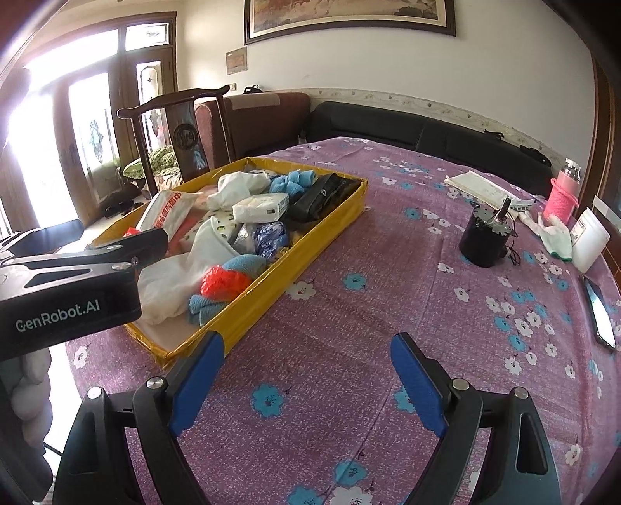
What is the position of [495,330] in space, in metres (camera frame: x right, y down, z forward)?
(0.178, 0.059, 0.167)

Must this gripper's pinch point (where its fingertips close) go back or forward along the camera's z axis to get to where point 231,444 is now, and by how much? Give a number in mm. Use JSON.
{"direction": "back", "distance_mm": 20}

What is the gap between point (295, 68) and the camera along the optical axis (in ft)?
5.070

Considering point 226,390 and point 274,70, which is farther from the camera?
point 274,70

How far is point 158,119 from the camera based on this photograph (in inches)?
87.22

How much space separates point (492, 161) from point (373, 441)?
1631mm

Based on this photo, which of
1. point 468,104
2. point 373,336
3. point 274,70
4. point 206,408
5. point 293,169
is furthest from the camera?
point 274,70

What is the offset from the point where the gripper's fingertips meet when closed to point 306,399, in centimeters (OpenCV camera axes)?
(-0.1, 4.8, 0.8)

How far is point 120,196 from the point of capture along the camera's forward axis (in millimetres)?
2149

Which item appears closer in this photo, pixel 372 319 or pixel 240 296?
pixel 240 296

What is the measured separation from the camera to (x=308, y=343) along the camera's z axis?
0.555ft

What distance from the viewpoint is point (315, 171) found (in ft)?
1.132

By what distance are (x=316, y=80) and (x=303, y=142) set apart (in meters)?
0.660

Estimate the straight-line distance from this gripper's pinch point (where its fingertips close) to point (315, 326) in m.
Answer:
0.053

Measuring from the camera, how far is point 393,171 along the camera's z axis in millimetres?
474

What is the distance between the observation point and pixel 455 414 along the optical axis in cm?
5.1

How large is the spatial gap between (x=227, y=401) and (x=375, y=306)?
0.139m

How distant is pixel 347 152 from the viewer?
1.895ft

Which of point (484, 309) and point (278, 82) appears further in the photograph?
point (278, 82)

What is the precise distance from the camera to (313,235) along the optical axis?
20.9cm

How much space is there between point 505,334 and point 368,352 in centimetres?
14.5

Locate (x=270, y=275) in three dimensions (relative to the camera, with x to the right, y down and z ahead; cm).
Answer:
(-2.6, 0.6, 17.0)

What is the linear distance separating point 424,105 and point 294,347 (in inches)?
71.84

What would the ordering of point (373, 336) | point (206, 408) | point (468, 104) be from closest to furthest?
point (206, 408) → point (373, 336) → point (468, 104)

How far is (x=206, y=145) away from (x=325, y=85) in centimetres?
111.6

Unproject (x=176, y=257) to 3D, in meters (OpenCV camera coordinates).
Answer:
(-0.123, -0.010, 0.200)

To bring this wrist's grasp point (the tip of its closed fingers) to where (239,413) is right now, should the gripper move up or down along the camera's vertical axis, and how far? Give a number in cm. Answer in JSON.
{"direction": "down", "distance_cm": 5.6}
